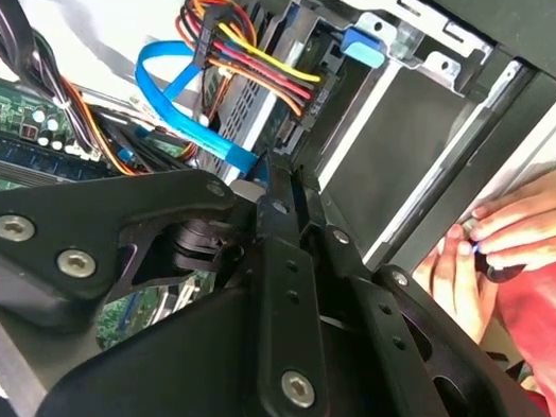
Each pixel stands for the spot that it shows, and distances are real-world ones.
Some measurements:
dist the point at column 4, row 24 to the point at column 105, row 105? No need to be exact. About 14 cm.
So how far away from us is the point at column 4, row 24 in this picture? No need to be exact. About 16 cm.
What's the camera's distance to the point at column 435, row 376? No need to be exact. About 11 cm.
I'd like to know the distance between the point at column 467, row 249 and the point at column 435, row 376. No need to be exact. About 37 cm.
Report the depth value at the point at column 41, row 274. No need to be exact. About 7 cm.
Depth estimate for the point at column 105, row 105, please. No need to be exact. About 30 cm.
Measure the straight-line distance from the point at column 41, row 274 to the point at column 265, row 241. No need to be exact. About 5 cm.
Between the point at column 467, row 249 and the point at column 522, row 56, which is at greater depth? The point at column 467, row 249.
